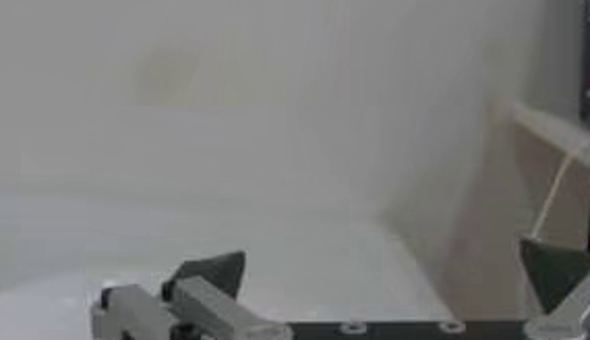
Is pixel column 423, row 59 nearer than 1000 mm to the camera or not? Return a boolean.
True
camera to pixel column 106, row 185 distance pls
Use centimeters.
Approximately 75.1 cm.
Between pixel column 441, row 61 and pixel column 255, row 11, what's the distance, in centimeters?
22.4 cm
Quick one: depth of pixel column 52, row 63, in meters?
0.713 m.
